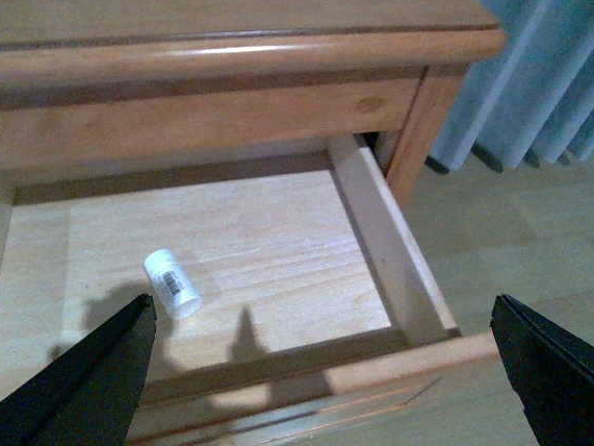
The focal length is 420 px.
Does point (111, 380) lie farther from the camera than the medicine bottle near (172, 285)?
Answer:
No
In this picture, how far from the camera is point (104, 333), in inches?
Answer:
3.2 inches
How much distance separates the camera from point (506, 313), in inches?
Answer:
3.8 inches
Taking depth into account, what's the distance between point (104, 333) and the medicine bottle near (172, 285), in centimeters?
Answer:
26.2 centimeters
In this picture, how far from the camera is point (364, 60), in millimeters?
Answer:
274 millimeters
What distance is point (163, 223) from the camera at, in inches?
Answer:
15.8 inches
